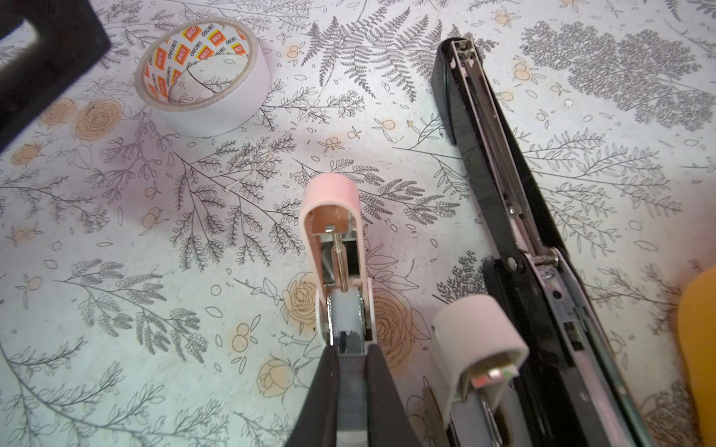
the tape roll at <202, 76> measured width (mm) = 86
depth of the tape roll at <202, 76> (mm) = 211
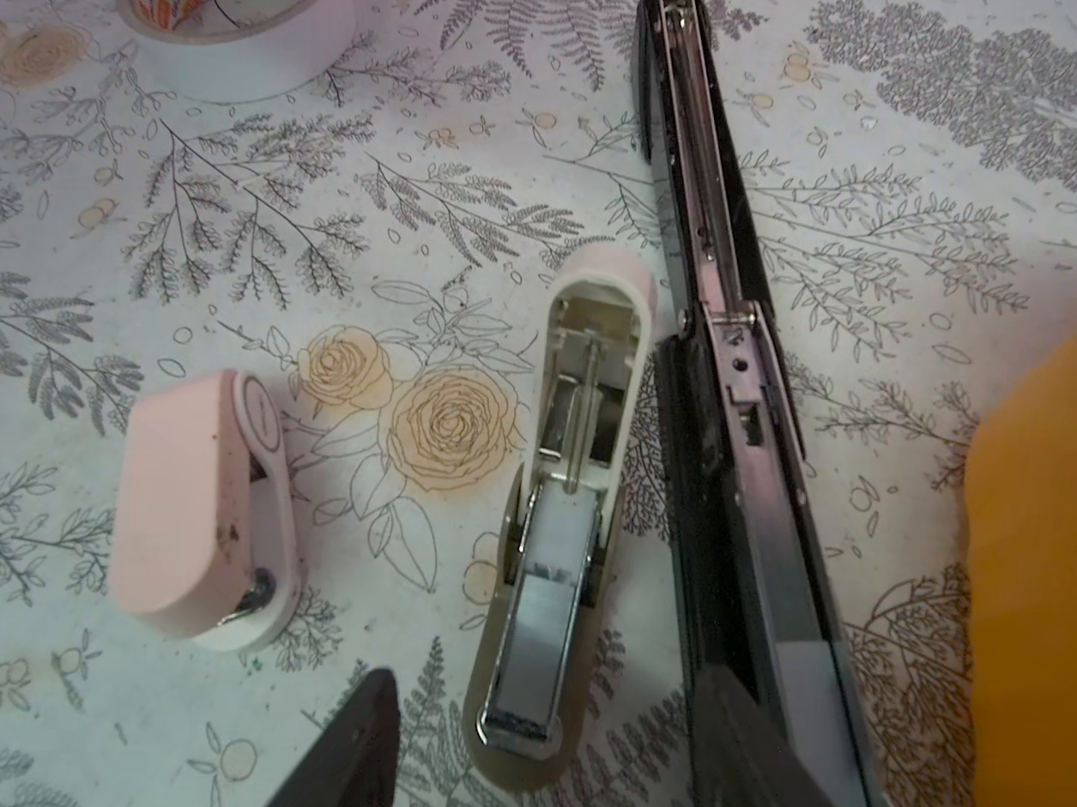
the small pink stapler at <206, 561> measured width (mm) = 41
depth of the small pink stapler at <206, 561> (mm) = 118
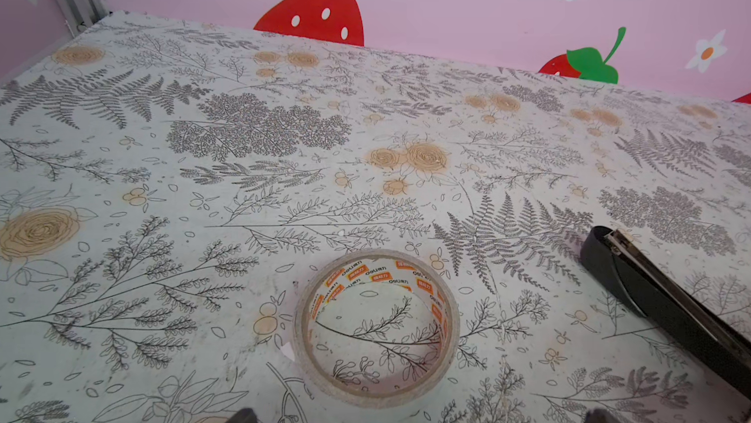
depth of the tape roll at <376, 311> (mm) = 213
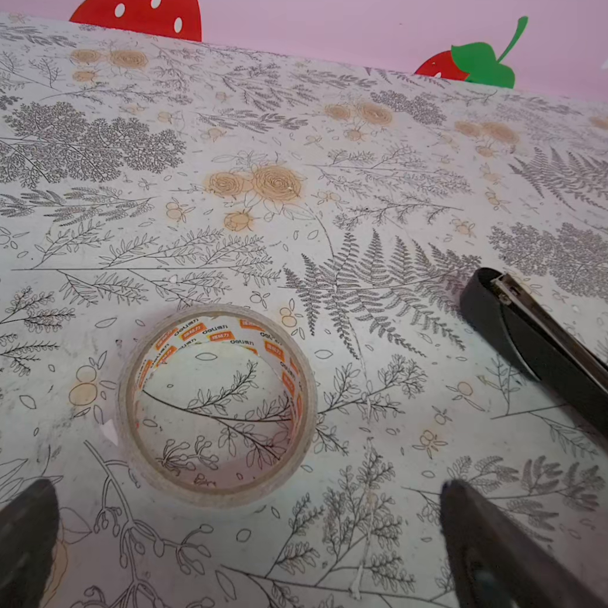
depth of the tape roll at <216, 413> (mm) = 195
